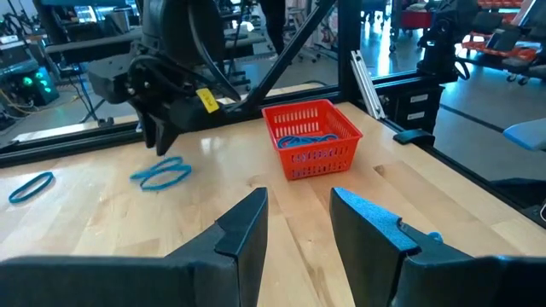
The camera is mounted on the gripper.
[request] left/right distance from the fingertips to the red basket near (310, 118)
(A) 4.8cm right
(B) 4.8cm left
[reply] (A) 4.8cm right
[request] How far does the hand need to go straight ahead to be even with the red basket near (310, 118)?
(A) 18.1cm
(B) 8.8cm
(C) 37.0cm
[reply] (C) 37.0cm
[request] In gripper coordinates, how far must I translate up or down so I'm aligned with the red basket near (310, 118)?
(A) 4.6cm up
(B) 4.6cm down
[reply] (B) 4.6cm down
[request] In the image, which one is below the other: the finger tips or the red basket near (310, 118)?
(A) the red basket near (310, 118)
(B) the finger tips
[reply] (B) the finger tips
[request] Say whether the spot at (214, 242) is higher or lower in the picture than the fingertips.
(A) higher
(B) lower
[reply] (B) lower
